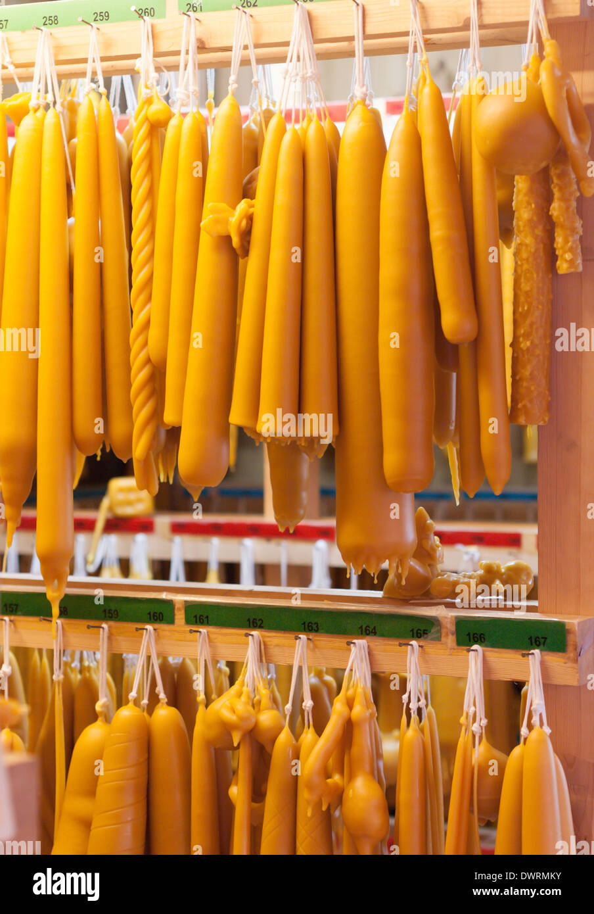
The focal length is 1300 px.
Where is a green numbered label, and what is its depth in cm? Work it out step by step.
Position in the image: (315, 621)
Endpoints: (186, 614), (439, 629)
Apparent size = √((439 - 186)² + (629 - 614)²) = 253 px
True size ≈ 16.5 cm
Depth = focal length × true size / apparent size = 1300 × 16.5 / 253 = 84.8 cm
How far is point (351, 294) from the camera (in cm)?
77.5
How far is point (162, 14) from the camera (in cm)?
84.4
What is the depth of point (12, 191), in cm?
83.4
